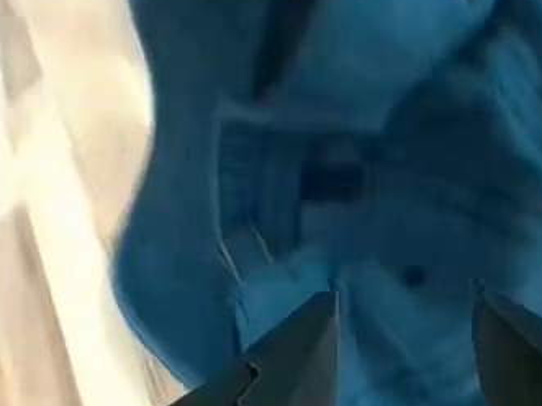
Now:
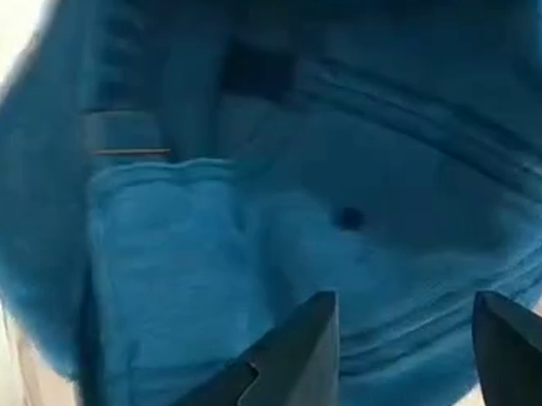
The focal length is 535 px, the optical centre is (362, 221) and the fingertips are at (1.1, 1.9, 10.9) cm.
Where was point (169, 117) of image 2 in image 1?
[266, 224]
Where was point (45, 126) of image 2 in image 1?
[171, 242]
